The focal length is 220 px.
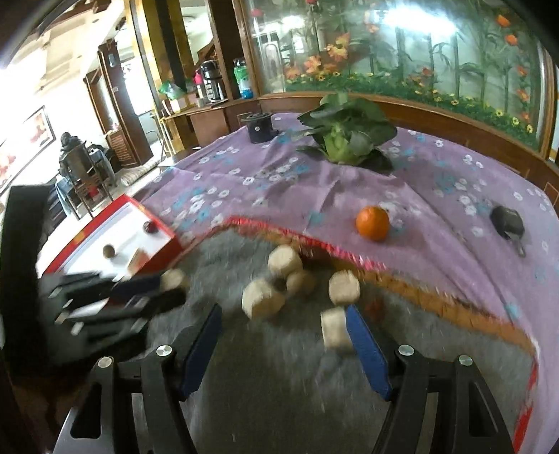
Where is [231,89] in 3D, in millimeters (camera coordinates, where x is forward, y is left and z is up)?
(1356, 349, 1012)

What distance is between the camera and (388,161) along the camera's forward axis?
325 millimetres

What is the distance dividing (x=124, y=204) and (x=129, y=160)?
3.867 m

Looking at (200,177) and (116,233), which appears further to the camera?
(200,177)

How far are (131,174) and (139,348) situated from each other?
3.612 m

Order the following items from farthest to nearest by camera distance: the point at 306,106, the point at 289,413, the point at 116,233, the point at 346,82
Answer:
1. the point at 306,106
2. the point at 346,82
3. the point at 116,233
4. the point at 289,413

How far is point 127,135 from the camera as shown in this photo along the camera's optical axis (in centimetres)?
276.1

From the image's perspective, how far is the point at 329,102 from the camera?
304mm

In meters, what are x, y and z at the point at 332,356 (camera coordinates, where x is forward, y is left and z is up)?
(0.134, -0.038, -0.091)

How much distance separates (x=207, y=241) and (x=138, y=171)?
11.155ft

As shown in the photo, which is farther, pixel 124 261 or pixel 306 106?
pixel 306 106

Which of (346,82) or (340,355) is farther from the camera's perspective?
(346,82)

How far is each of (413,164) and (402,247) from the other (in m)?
0.215

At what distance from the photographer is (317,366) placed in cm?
13.1

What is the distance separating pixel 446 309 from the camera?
0.132m

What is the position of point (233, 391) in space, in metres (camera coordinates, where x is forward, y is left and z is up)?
(0.123, 0.034, -0.116)

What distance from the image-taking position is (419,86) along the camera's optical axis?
79.3 centimetres

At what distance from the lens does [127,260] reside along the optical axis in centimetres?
25.0

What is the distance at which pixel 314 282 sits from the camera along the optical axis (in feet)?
0.552

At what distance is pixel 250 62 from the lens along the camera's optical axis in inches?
44.55

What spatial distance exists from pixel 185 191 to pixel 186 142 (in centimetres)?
196.4

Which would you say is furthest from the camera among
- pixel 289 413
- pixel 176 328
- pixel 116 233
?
pixel 116 233

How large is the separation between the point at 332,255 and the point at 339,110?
202 millimetres
